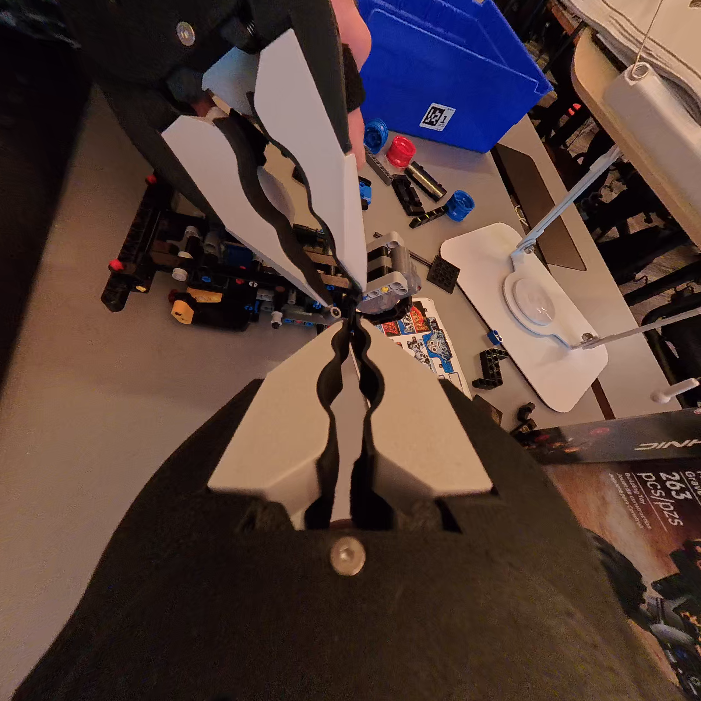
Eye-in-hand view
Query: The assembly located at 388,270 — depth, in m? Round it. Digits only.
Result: 0.19
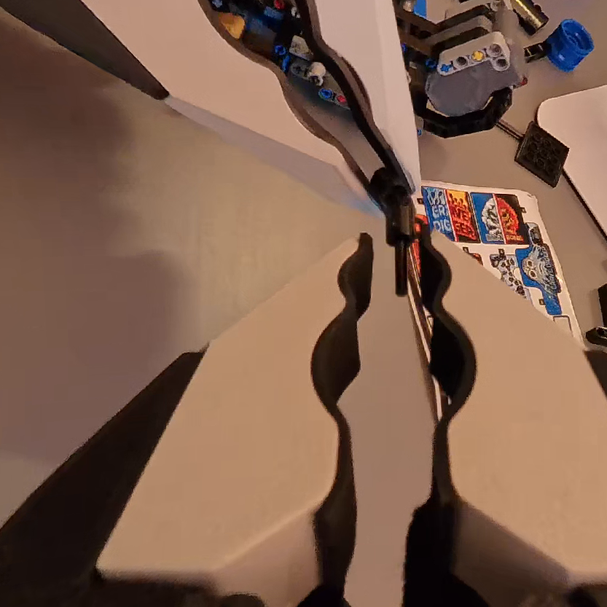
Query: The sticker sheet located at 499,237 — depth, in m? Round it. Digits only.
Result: 0.31
